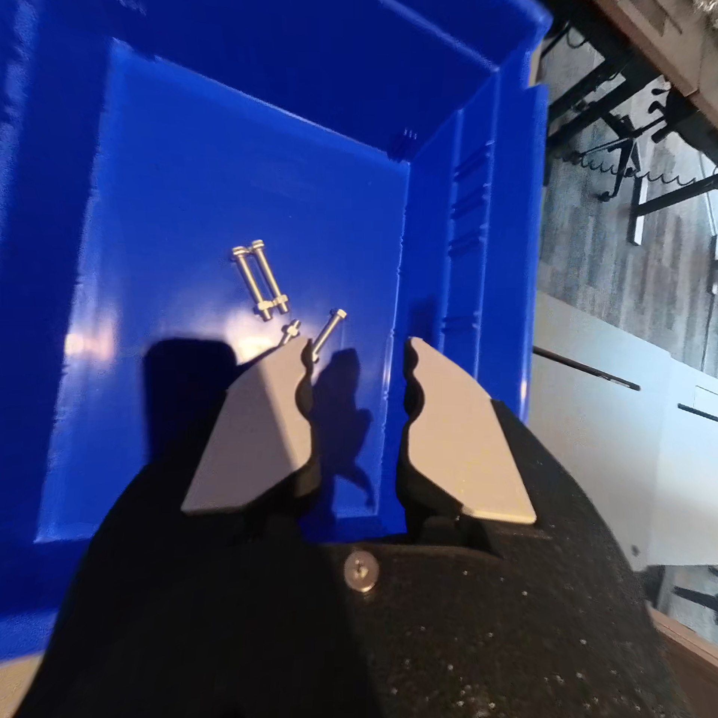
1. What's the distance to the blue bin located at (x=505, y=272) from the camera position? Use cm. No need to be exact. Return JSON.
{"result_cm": 14}
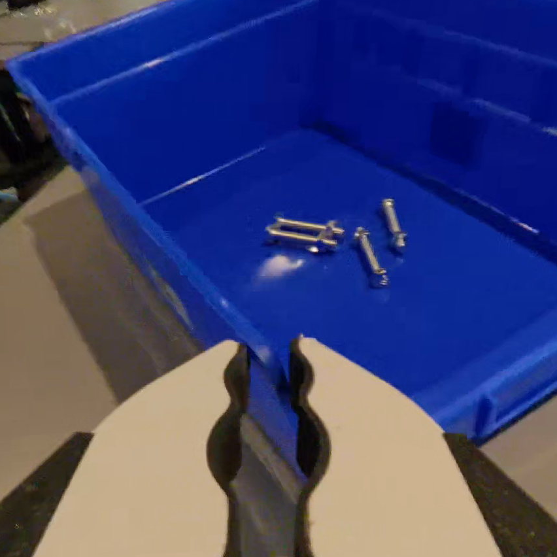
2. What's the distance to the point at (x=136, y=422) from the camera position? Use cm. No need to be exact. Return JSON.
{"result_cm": 9}
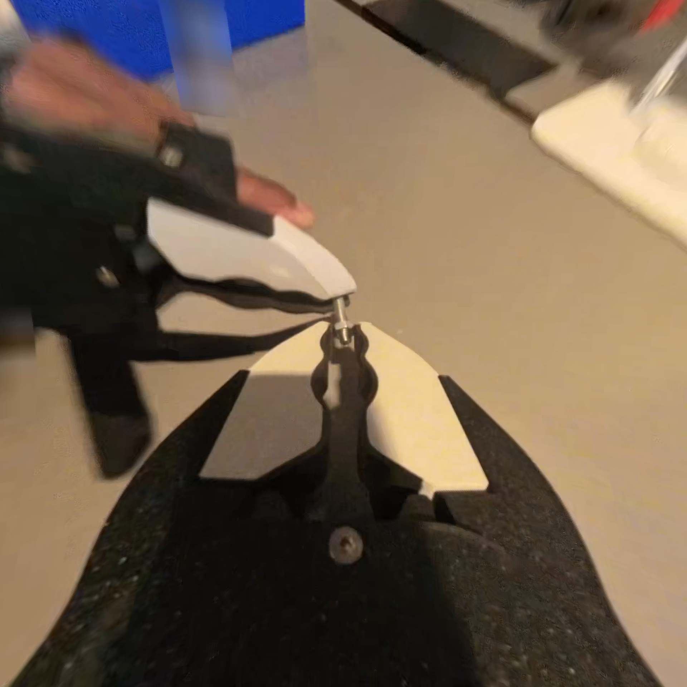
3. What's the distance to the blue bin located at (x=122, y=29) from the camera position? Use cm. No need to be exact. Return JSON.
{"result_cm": 28}
